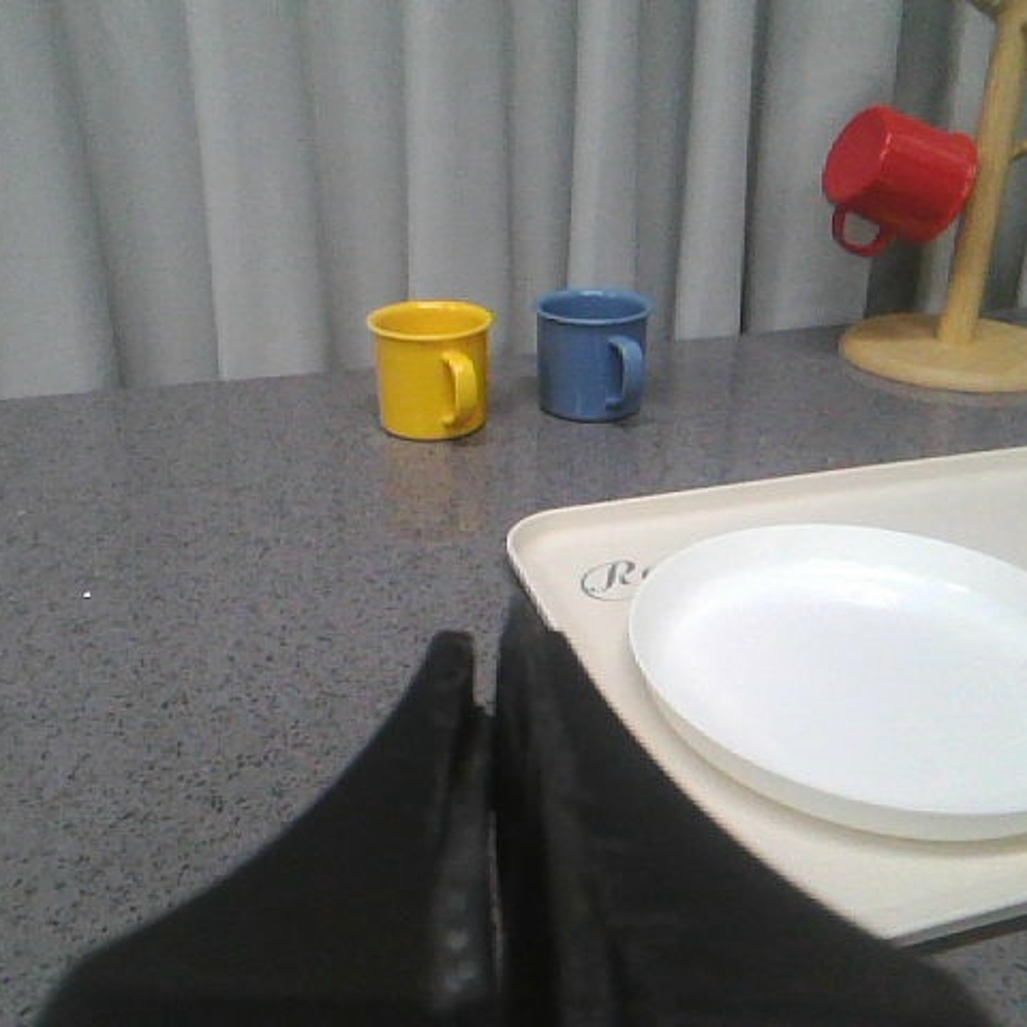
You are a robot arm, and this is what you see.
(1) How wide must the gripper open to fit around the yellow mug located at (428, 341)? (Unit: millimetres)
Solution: Just about 67 mm.
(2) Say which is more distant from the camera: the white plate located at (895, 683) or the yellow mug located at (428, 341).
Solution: The farther one is the yellow mug.
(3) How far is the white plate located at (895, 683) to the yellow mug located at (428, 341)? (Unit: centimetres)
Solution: ~32.7 cm
